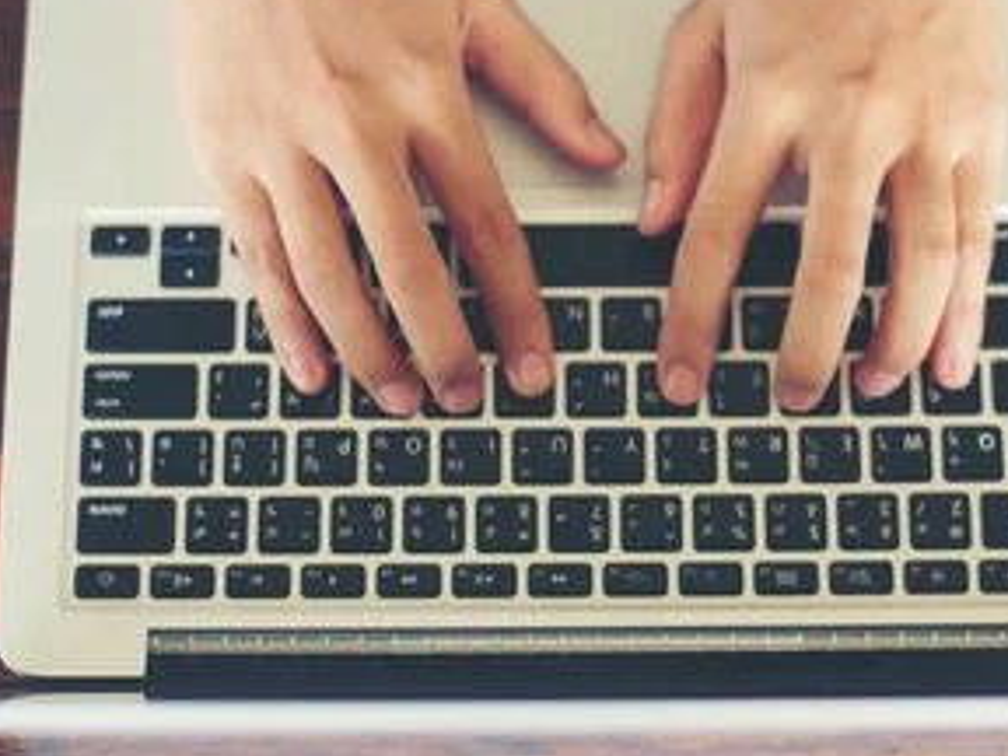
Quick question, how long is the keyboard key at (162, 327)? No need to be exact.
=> 4 cm
